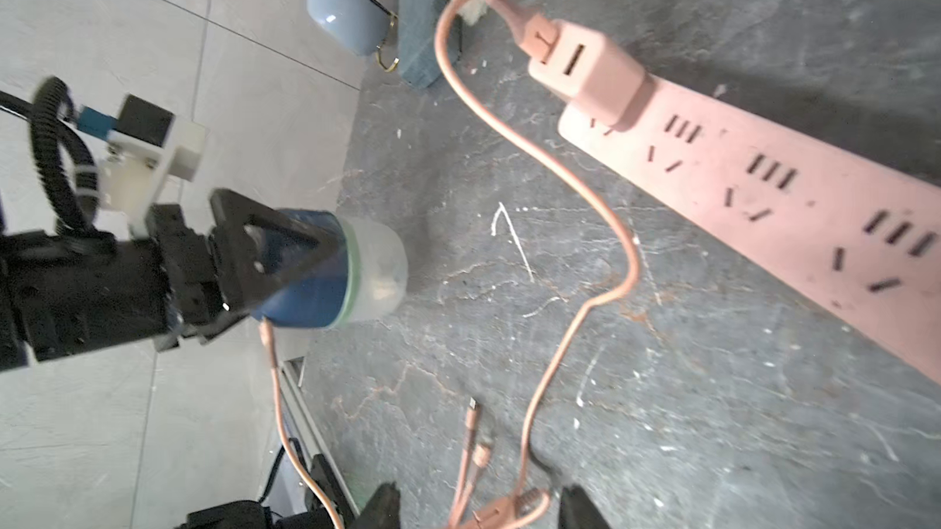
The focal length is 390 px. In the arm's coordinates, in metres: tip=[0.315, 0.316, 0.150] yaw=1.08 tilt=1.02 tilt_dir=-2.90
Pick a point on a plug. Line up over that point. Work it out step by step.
Plug: at (588, 70)
Going straight down, the gripper lands at: (486, 502)
Gap right in the picture ≈ -0.001 m
Gap up in the picture ≈ 0.144 m
Picture right, in the arm's axes = (cos(yaw), sin(yaw)) = (cos(1.08), sin(1.08)) = (0.471, 0.882)
Picture up, in the arm's axes = (-sin(yaw), cos(yaw)) = (-0.882, 0.471)
Move = gap right × picture right + gap up × picture up = -0.001 × (0.471, 0.882) + 0.144 × (-0.882, 0.471) = (-0.127, 0.067) m
Goal = tip + move = (0.315, 0.316) + (-0.127, 0.067) = (0.188, 0.383) m
Length of the move = √((-0.127)² + 0.067²) = 0.144 m
Already lined up (within 0.02 m)? 0.144 ≥ 0.02, so no
